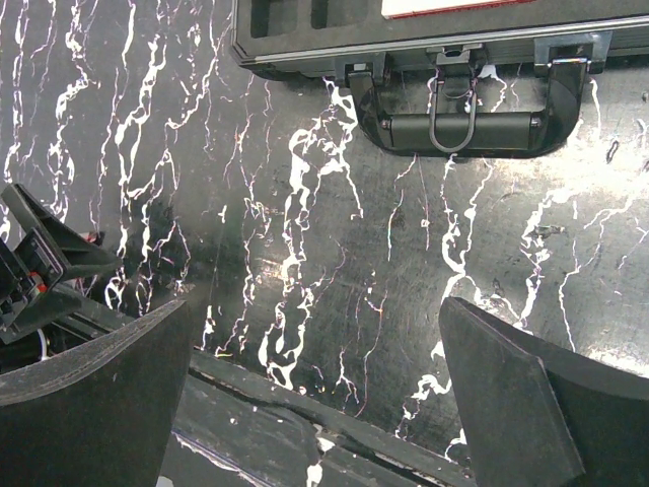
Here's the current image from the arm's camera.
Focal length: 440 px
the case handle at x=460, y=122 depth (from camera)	28 centimeters
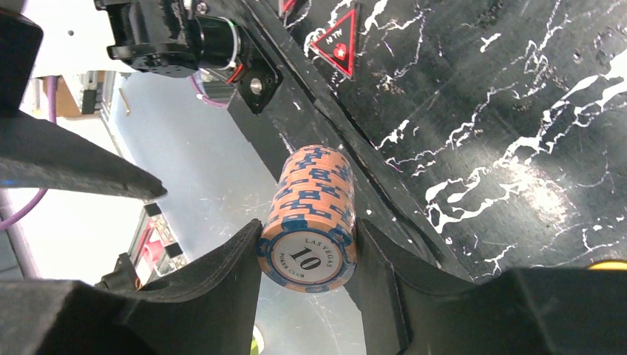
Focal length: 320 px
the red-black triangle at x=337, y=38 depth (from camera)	32 centimeters
